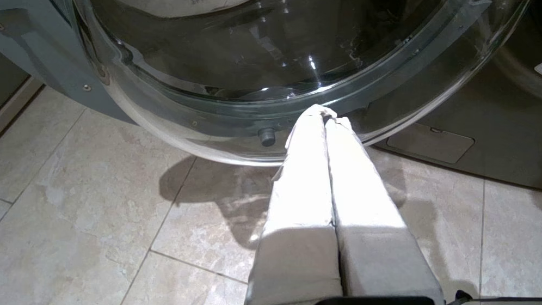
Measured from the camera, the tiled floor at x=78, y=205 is 0.797 m away.
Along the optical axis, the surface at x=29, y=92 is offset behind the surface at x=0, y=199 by 0.126 m.
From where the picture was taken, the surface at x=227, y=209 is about 0.774 m away.
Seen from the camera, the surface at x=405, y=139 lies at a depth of 0.754 m.
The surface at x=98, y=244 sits 0.750 m from the camera.
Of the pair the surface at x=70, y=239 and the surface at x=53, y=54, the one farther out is the surface at x=70, y=239.
